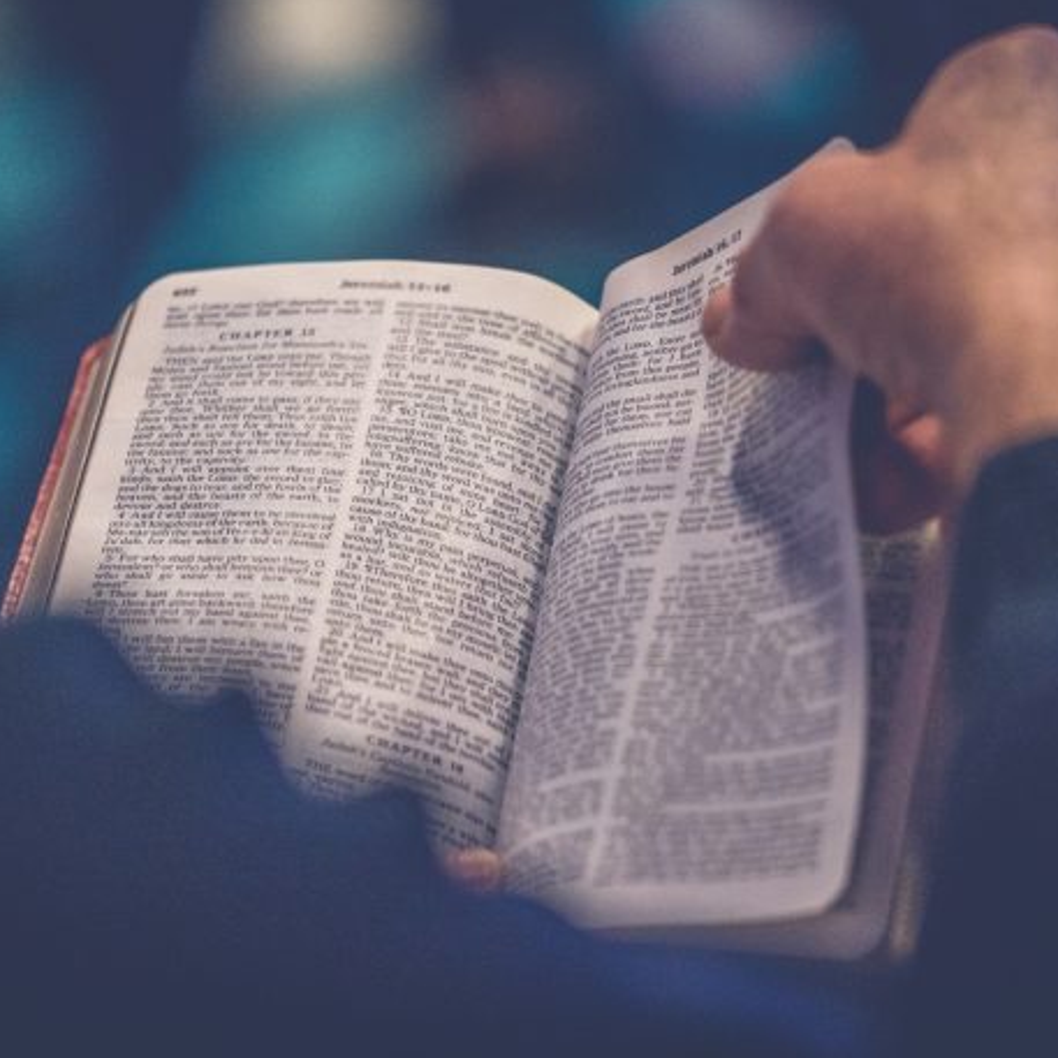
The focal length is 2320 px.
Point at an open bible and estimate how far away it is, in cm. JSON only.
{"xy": [519, 575], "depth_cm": 53.0}
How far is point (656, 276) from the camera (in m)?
0.548
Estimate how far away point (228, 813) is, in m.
0.391
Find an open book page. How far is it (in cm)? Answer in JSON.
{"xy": [695, 626], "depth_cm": 48.0}
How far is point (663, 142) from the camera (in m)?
0.703
